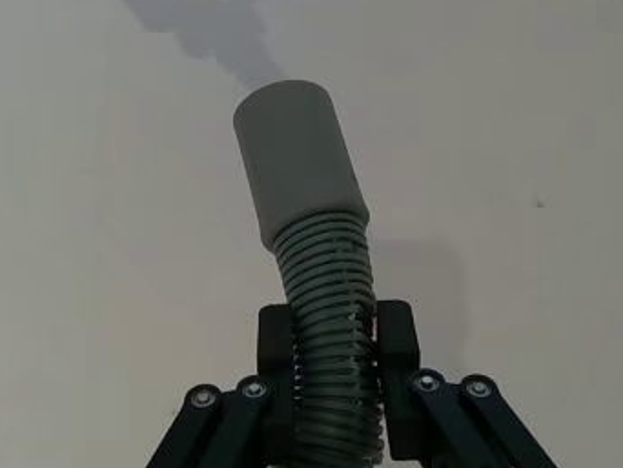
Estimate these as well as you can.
Less than 60 centimetres between the lens and the surface at 42,70? Answer: Yes.
Determine whether the surface at 500,445 or the surface at 377,2 is closer to the camera. Answer: The surface at 500,445.
Between the surface at 192,108 and the surface at 101,283, what's closest to the camera? Answer: The surface at 101,283.
distance from the surface at 101,283 to the surface at 487,88? Answer: 24.9 centimetres.
If I'm looking through this camera, how far away is the surface at 487,88? Answer: 42.8 centimetres.
Camera-to-surface at 337,46 range? Answer: 43.1 centimetres.
